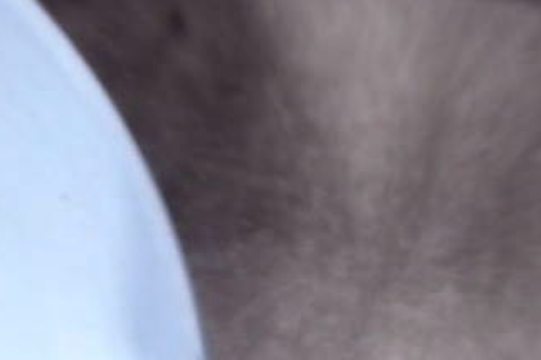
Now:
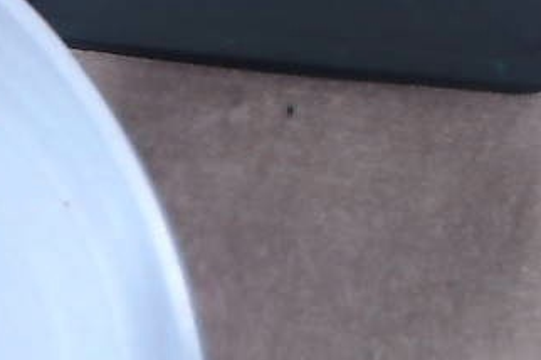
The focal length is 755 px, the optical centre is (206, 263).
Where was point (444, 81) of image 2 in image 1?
out of view
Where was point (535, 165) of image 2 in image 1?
out of view
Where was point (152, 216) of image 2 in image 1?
moved
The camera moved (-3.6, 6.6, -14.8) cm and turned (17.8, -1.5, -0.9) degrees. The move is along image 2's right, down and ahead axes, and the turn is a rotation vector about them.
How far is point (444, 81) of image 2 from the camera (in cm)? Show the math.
In image 1: out of view, so can't triangulate
Estimated depth ≈ 29.8 cm
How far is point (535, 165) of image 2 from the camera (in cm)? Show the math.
In image 1: out of view, so can't triangulate
Estimated depth ≈ 28.5 cm
